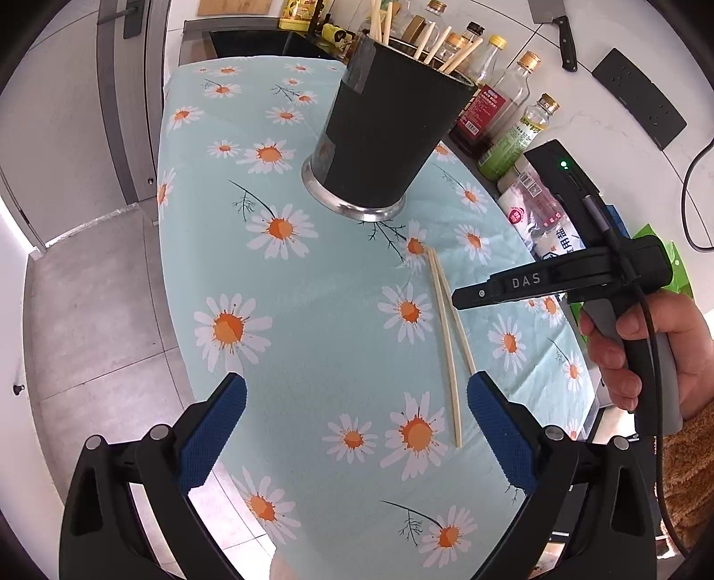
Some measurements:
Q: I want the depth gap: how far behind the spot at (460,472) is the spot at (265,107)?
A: 11.3 centimeters
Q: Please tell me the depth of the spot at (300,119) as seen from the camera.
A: 31.2 centimeters
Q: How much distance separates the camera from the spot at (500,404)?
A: 8.2 centimeters
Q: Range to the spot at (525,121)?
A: 32.4 centimeters
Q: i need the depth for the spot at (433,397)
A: 21.0 centimeters
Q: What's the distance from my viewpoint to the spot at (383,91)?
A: 15.6 centimeters
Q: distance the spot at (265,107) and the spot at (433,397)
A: 40.7 centimeters
